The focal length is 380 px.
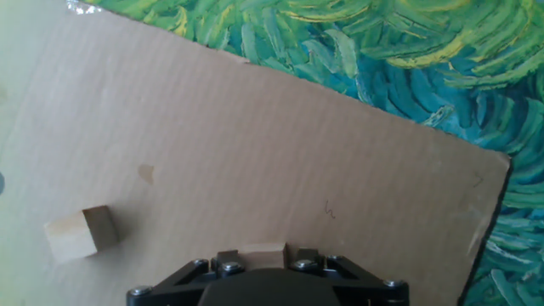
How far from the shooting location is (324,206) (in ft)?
0.659

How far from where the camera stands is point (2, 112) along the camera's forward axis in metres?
0.237

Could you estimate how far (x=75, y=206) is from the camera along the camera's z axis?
8.39 inches

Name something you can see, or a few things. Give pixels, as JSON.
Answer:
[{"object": "loose block", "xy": [81, 233]}, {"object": "small stain", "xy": [146, 173]}]

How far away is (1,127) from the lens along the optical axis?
23.5 cm
